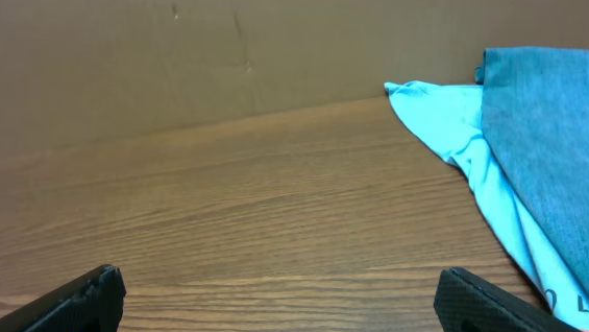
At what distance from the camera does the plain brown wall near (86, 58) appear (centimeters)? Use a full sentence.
From where the picture was taken, the plain brown wall near (86, 58) is about 58.5 centimeters away.

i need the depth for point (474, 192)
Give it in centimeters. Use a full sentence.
In this image, the depth of point (474, 192) is roughly 35.4 centimeters.

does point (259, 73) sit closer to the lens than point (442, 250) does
no

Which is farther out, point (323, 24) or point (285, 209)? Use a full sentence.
For point (323, 24) versus point (285, 209), the deeper object is point (323, 24).

